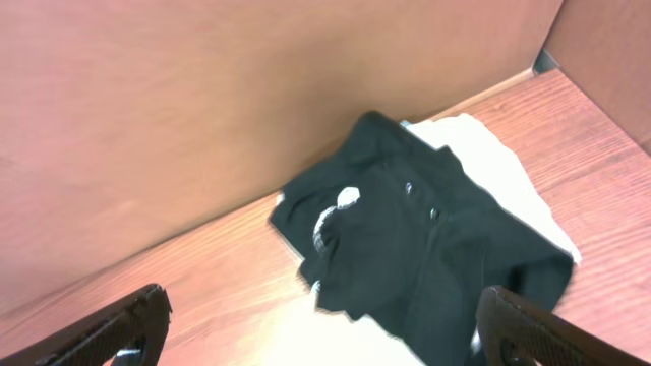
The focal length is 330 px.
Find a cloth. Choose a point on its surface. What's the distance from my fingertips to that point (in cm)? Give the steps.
Where the fingertips would meet: at (321, 302), depth: about 9.5 cm
Cloth: at (421, 242), depth: about 32.4 cm
Ahead = object depth - fingertip depth = 32.4 - 9.5 = 22.9 cm
Right of the fingertips: about 9.8 cm
Down from the fingertips: about 2.5 cm
Total distance = sqrt(ahead^2 + right^2 + down^2) = sqrt(22.9^2 + 9.8^2 + 2.5^2) = 25.0 cm
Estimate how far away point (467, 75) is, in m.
0.499
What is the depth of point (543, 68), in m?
0.532
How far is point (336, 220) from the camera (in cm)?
35.6
